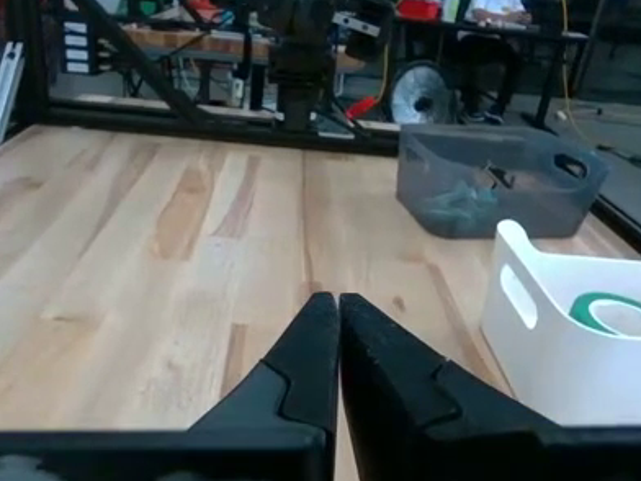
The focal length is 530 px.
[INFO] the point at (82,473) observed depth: 3.3 cm
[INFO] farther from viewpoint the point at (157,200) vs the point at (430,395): the point at (157,200)
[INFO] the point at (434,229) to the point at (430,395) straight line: 49.1 cm
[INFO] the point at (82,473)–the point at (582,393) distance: 31.5 cm
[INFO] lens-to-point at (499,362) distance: 37.2 cm
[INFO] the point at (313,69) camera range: 69.4 cm
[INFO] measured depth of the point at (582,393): 29.7 cm
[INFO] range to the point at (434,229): 54.6 cm
